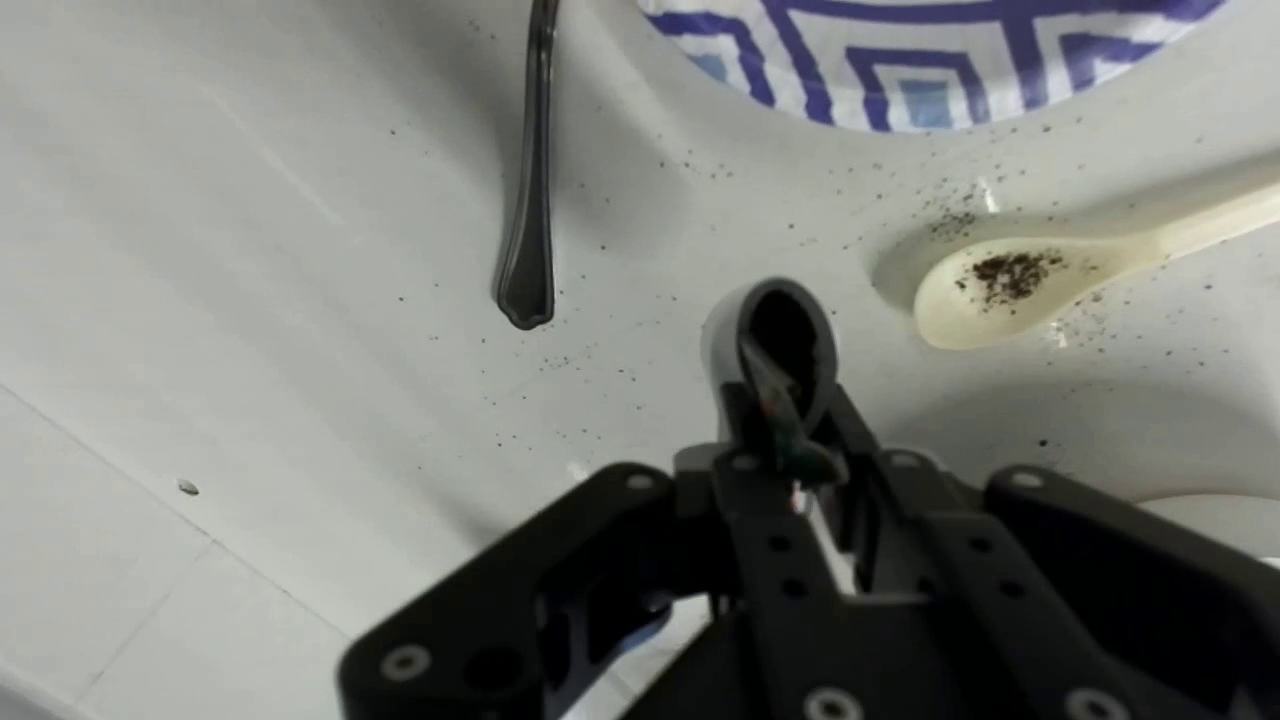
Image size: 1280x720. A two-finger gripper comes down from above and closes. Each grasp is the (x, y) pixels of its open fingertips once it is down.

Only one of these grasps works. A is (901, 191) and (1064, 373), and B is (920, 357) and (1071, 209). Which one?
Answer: A

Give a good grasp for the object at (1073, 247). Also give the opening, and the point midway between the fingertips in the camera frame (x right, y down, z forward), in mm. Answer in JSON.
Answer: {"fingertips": [[900, 221], [1104, 329]], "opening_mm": 71, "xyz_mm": [106, -26, 218]}

